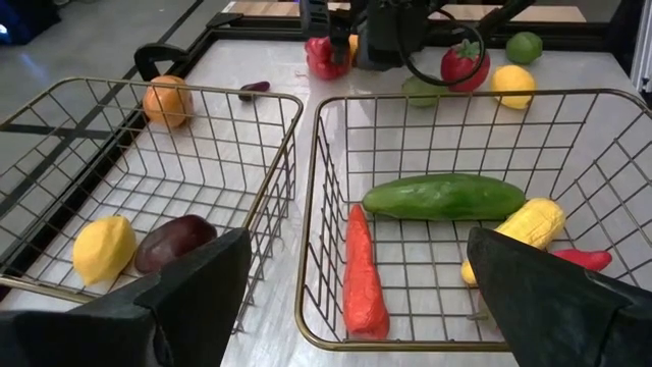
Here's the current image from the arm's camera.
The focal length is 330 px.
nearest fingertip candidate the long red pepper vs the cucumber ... long red pepper
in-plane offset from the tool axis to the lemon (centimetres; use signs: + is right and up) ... -22.5, -10.7
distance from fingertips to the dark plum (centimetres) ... 24.1
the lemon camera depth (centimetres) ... 31.3
